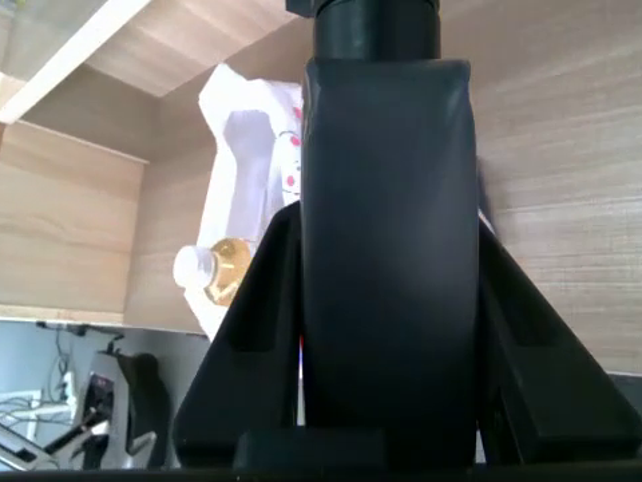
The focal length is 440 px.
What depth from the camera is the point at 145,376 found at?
1857 millimetres

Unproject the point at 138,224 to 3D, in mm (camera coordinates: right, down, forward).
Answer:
(-377, -35, 910)

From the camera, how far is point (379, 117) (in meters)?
0.082

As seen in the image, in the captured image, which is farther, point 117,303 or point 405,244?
point 117,303

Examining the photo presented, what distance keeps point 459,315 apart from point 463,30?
1.551 ft

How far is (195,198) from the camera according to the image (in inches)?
30.78

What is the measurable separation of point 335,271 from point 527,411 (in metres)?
0.041

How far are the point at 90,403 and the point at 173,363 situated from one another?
390mm

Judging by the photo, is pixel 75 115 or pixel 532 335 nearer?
pixel 532 335

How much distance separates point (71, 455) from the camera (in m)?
1.870

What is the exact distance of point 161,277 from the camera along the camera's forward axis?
80.5 cm

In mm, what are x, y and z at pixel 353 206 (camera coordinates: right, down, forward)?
(6, -7, 85)

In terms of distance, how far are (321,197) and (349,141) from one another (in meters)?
0.012

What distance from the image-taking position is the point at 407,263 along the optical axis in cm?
8.6

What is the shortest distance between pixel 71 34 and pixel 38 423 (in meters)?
2.788

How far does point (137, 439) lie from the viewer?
5.629 feet

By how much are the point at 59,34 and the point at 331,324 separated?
0.654 metres

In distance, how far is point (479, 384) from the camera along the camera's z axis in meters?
0.092

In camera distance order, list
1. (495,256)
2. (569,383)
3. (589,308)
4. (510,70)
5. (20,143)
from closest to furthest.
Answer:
(569,383)
(495,256)
(589,308)
(510,70)
(20,143)

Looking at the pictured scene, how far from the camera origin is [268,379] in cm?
7.7

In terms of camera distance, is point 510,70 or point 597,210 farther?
point 510,70

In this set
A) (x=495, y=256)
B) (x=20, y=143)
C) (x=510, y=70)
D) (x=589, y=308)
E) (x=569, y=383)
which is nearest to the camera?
(x=569, y=383)

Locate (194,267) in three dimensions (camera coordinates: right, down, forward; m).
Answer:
(-0.115, 0.024, 0.400)
